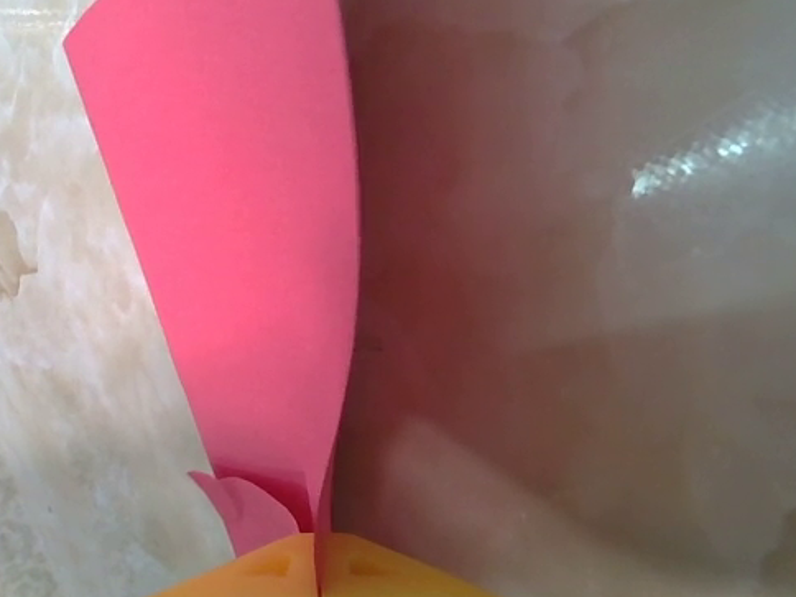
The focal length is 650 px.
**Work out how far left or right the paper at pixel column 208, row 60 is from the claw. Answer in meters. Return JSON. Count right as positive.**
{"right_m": -0.020}

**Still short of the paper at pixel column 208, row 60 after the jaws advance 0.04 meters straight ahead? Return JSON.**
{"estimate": true}

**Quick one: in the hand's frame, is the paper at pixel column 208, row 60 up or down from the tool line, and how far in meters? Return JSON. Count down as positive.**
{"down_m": -0.065}

